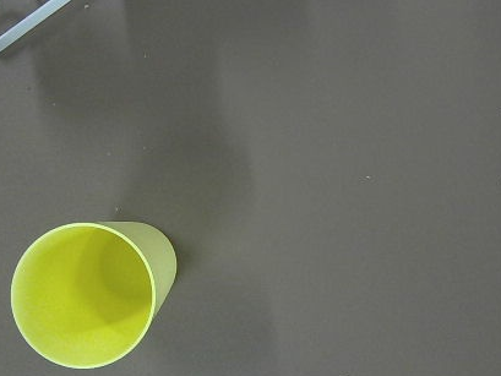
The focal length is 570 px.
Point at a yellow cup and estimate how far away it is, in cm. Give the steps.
Location: (92, 283)
Endpoints: (93, 223), (93, 366)
Span in the image = 366 − 223 = 143 px
True span ≈ 8.3 cm
Depth = focal length × true span / span in the image = 570 × 8.3 / 143 = 33.1 cm
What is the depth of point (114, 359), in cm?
29.1
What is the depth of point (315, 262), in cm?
37.4
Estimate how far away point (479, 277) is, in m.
0.37
